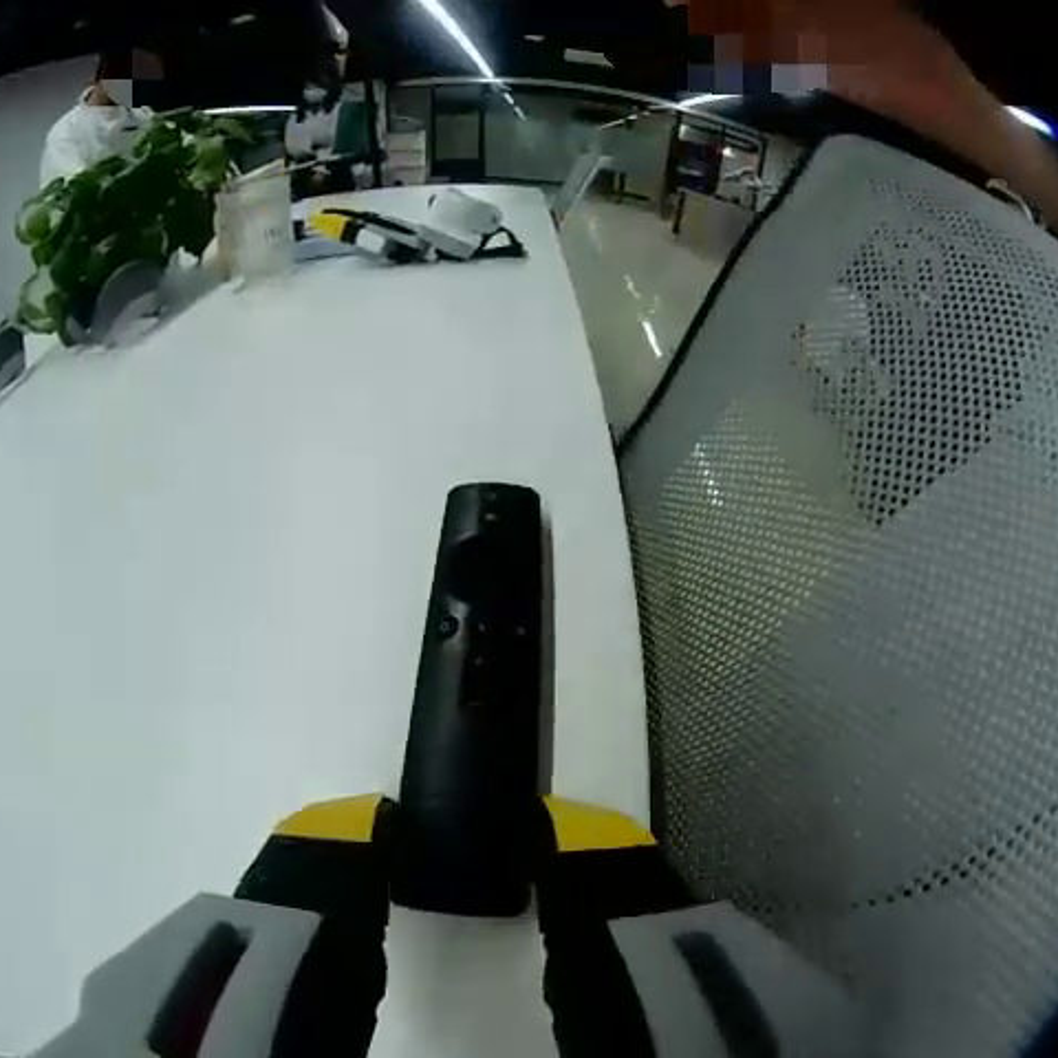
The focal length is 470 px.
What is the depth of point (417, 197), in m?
0.83
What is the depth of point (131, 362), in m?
0.33
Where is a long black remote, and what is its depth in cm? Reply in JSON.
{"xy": [479, 684], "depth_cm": 12.0}
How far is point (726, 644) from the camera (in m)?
0.14
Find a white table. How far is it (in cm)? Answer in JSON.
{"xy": [133, 618], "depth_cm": 16.1}
